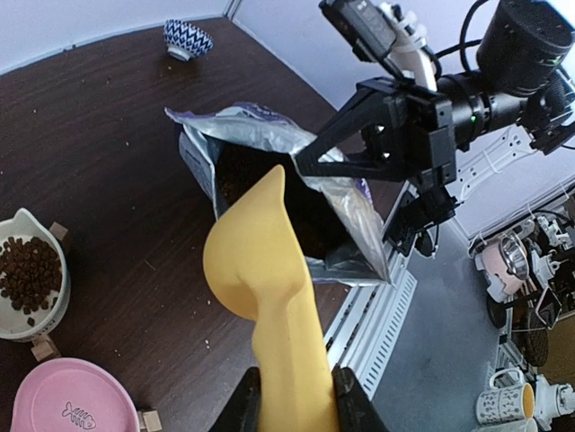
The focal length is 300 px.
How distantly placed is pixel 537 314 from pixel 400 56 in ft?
2.405

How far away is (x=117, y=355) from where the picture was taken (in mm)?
278

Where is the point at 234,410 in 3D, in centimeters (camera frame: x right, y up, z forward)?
(-1.5, -4.7, 6.6)

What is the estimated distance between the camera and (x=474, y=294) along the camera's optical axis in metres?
0.698

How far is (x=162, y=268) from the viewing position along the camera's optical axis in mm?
354

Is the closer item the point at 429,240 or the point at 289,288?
the point at 289,288

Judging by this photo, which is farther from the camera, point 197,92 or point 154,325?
point 197,92

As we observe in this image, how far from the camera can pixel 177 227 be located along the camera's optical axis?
0.390 metres

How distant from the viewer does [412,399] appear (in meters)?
0.446

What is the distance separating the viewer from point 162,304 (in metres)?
0.333

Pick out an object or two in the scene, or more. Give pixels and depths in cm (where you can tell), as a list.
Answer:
- cream cat-eared bowl [22,316]
- yellow scoop [260,261]: 11.7 cm

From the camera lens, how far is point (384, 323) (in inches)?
19.47

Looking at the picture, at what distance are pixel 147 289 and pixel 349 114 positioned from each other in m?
0.297

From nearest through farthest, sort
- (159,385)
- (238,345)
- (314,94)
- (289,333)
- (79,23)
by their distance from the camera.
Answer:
(289,333), (159,385), (238,345), (79,23), (314,94)

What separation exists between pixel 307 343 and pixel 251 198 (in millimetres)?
73

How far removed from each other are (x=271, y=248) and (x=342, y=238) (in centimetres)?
15.7

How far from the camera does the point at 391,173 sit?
0.700 ft

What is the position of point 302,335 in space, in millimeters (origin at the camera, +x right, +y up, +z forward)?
(2, -34, 91)
